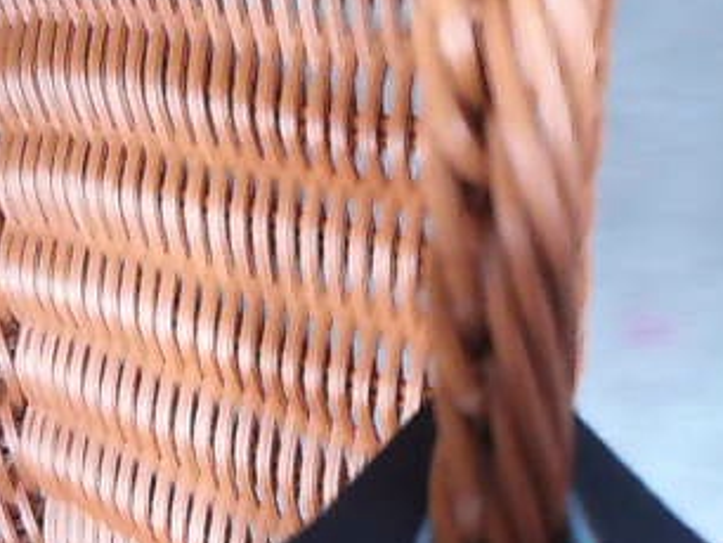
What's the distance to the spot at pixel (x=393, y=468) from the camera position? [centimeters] Approximately 10.8 cm
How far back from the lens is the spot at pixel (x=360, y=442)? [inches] Approximately 7.3 in
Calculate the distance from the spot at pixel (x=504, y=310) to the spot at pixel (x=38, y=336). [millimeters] Approximately 177 mm
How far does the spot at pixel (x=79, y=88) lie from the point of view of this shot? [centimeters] Approximately 22.5 cm
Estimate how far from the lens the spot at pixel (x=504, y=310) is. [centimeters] Approximately 9.4 cm
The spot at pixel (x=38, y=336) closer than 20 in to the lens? Yep
